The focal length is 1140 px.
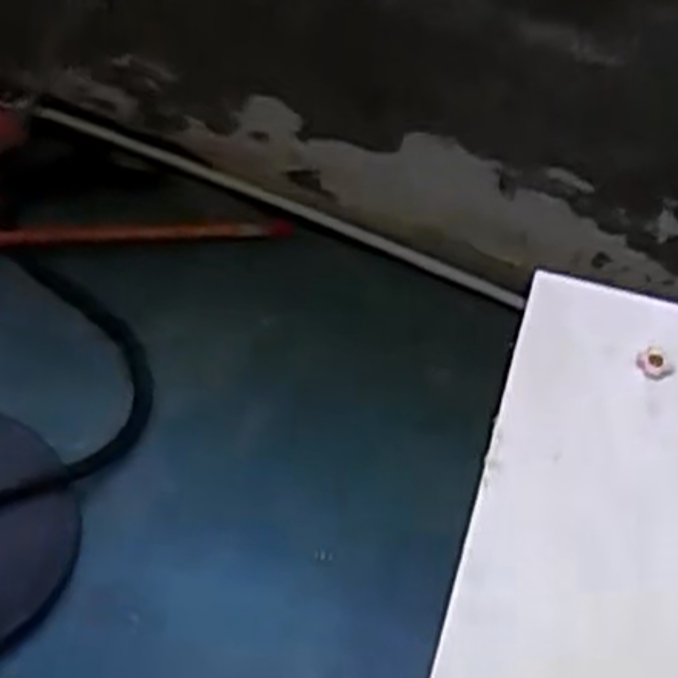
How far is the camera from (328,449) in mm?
1682

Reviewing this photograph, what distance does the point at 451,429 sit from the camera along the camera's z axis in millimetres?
1693

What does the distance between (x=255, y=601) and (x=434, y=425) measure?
37.0 cm

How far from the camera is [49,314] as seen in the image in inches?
70.18

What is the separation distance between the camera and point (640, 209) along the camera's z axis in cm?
171.2

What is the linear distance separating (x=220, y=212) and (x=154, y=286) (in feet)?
0.636

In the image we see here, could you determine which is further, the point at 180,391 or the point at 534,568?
the point at 180,391

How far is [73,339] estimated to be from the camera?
176.1cm

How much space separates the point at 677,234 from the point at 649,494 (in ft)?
4.226

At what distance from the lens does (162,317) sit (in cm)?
177.9

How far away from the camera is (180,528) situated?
162.8 centimetres

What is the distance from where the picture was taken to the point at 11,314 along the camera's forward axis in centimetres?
177.9

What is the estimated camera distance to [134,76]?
1.973m

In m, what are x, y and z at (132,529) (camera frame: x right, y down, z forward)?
(-0.298, 0.276, 1.626)

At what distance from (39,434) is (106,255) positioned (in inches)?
12.50

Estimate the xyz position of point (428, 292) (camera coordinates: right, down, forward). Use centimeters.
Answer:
(14.6, -7.5, 188.1)

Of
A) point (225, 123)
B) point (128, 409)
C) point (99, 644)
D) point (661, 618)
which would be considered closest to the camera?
point (661, 618)

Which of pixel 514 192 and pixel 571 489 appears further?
pixel 514 192

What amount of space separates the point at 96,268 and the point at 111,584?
521mm

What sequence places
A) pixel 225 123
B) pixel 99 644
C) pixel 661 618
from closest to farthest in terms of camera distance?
pixel 661 618 → pixel 99 644 → pixel 225 123

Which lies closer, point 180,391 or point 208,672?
point 208,672

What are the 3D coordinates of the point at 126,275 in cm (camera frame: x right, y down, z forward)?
(-34.2, -10.2, 182.2)

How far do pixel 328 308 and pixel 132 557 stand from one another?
0.532 meters
